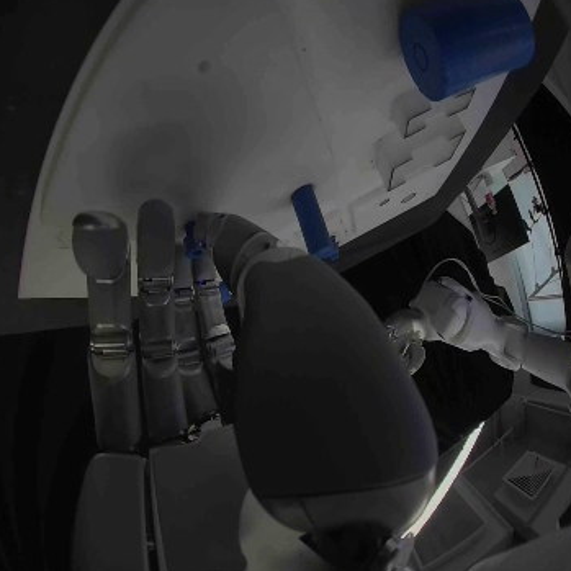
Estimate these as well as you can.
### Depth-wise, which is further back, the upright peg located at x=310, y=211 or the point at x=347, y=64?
the upright peg located at x=310, y=211

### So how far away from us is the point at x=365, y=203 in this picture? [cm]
23.1 centimeters

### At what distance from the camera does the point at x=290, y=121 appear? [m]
0.089 meters

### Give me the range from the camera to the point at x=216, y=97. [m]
0.063 meters

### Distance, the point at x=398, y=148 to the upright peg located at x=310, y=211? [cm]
7.2 centimeters

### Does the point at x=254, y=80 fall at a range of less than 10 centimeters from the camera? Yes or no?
yes

